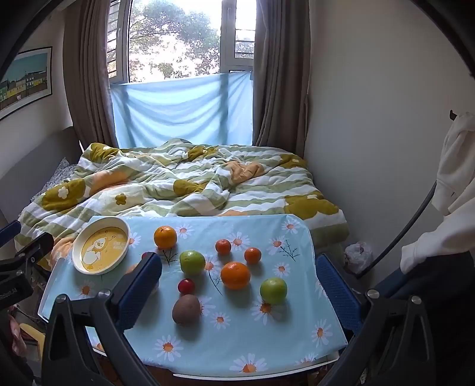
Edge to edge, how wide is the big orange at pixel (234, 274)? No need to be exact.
It's about 6 cm across.
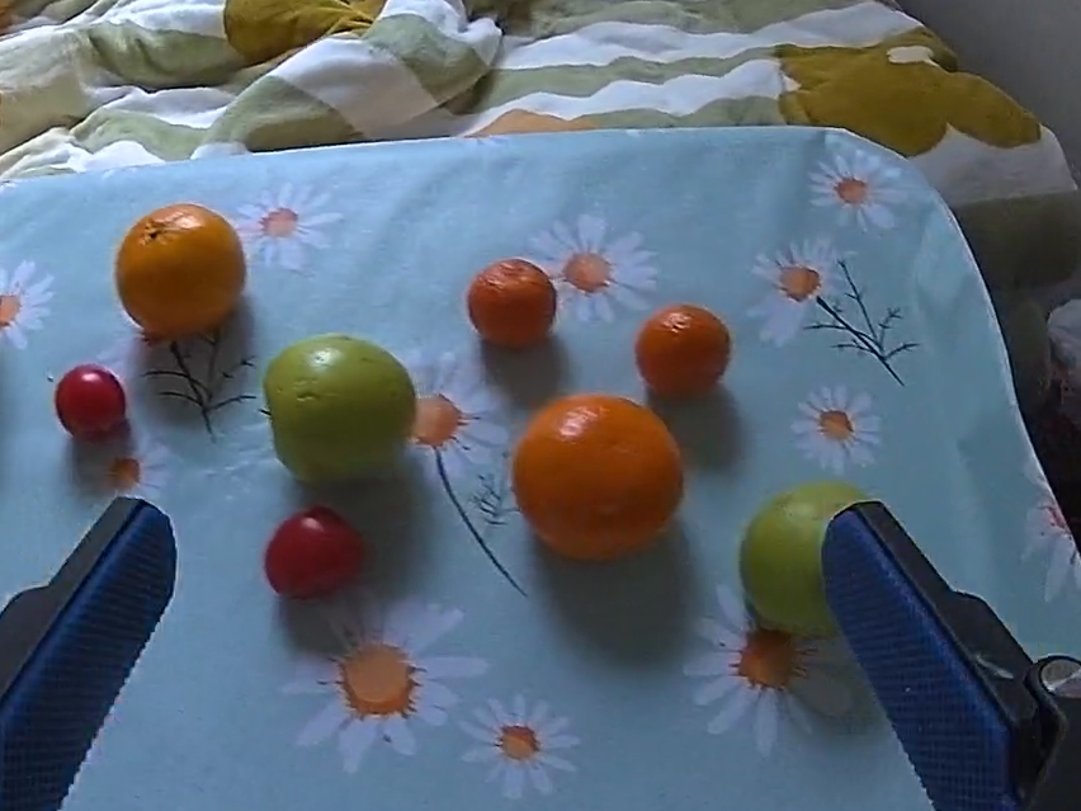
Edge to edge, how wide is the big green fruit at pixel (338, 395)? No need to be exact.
It's about 5 cm across.
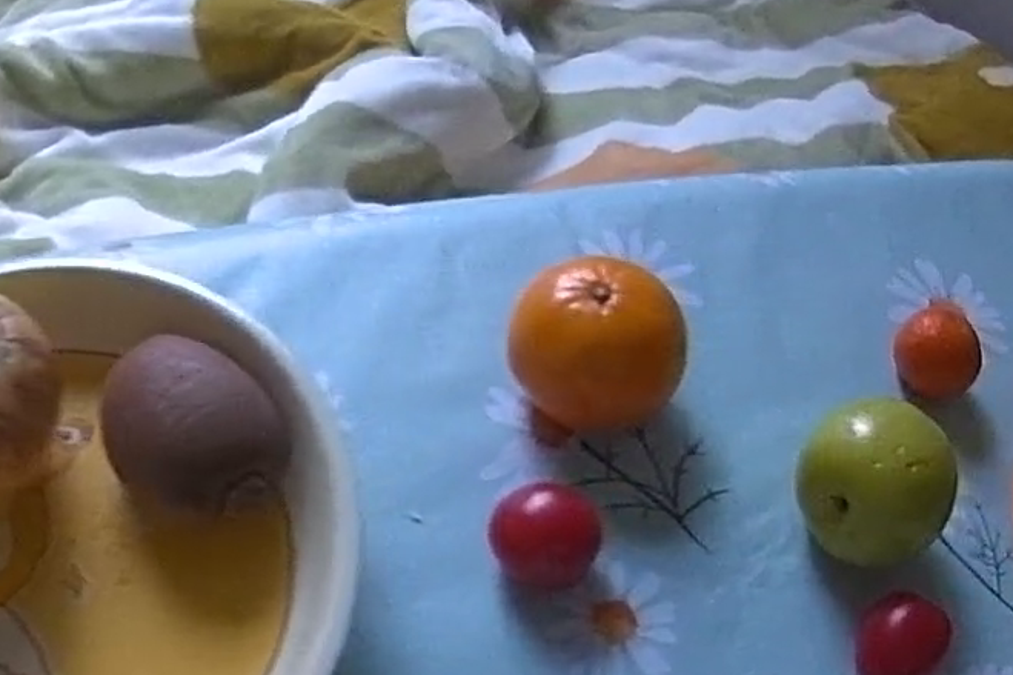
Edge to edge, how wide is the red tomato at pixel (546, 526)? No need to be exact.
It's about 3 cm across.
